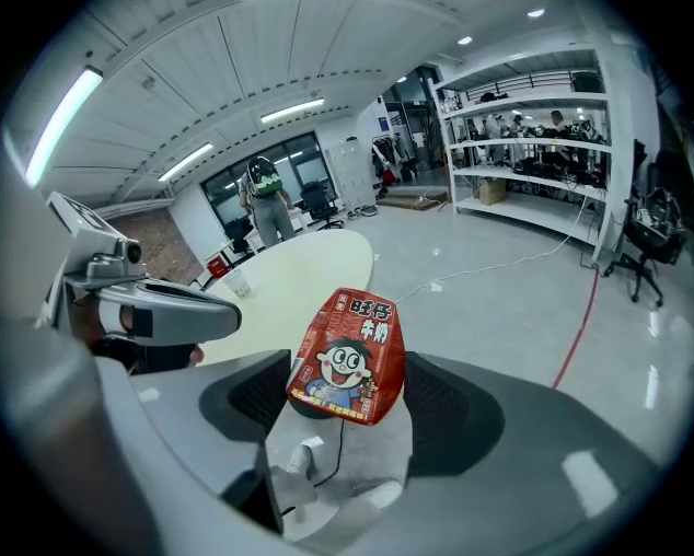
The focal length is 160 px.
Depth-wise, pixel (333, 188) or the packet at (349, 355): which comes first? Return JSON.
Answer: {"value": "packet at (349, 355)"}
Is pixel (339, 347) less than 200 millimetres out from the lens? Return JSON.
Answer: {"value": true}
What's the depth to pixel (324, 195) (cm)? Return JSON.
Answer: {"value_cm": 352.4}
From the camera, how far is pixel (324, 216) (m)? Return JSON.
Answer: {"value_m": 3.303}
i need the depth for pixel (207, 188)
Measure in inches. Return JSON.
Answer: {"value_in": 144.5}
